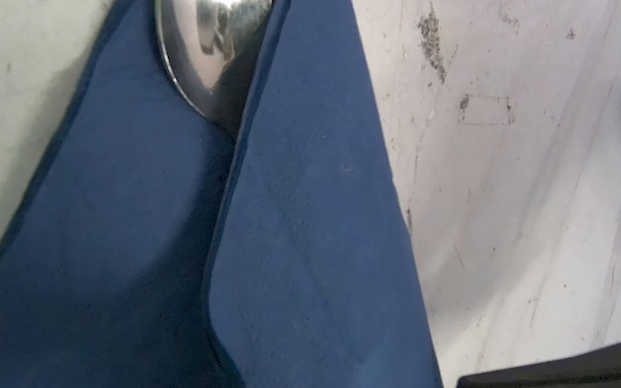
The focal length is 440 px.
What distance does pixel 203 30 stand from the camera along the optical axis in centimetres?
10.4

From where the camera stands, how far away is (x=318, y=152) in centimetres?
12.6

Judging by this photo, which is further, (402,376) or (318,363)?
(402,376)

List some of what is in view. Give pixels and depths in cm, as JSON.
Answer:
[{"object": "spoon bowl", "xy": [212, 0], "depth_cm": 10.5}]

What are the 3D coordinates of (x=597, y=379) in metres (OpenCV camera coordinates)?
(0.079, 0.048, 0.139)

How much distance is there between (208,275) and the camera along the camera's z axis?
10.8 cm

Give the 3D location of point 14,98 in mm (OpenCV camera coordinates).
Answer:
(-62, -19, 83)

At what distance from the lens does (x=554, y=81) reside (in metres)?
0.282

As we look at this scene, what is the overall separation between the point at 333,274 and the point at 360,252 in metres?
0.011

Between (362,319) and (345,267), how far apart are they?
0.052 feet

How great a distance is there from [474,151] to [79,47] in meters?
0.176

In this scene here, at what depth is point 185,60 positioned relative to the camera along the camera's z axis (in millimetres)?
102

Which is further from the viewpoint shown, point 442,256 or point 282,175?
point 442,256

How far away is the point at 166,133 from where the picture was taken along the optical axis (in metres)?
0.102

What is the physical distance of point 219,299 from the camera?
10.9 centimetres

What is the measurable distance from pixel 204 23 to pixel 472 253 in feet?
0.532

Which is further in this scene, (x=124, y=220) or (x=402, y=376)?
(x=402, y=376)

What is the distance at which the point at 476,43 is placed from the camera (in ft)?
0.712
